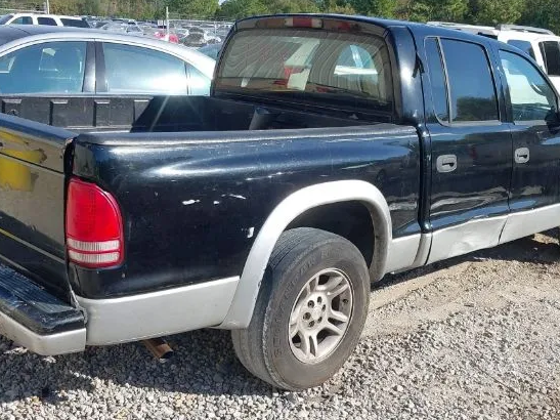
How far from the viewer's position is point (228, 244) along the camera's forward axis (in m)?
3.04

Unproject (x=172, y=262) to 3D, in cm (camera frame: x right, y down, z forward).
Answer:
(-44, 22, 288)

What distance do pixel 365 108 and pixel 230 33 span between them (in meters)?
1.49

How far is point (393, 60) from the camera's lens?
4034mm

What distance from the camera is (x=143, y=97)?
4.95 meters

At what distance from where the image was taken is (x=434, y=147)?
3993 millimetres

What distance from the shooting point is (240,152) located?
3041 millimetres

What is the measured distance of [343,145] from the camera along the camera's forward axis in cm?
349

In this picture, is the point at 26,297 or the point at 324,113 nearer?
the point at 26,297

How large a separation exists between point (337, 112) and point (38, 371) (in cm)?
223

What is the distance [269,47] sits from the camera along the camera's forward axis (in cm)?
478

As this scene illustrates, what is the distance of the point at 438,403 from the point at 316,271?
0.96m

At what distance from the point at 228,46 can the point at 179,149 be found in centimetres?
244

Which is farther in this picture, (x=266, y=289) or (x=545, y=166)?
(x=545, y=166)

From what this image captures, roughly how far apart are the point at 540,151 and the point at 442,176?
4.00ft

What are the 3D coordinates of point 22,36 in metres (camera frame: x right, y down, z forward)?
(-2.16, -1.46, 6.00)

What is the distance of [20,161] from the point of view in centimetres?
295

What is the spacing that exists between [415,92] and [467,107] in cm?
55

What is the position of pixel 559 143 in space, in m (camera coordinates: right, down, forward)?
(2.07, -0.49, 5.11)

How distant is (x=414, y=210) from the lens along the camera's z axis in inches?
155

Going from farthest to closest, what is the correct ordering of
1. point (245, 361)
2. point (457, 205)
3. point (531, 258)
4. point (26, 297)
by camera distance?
point (531, 258), point (457, 205), point (245, 361), point (26, 297)

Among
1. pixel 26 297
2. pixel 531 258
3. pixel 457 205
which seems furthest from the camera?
pixel 531 258
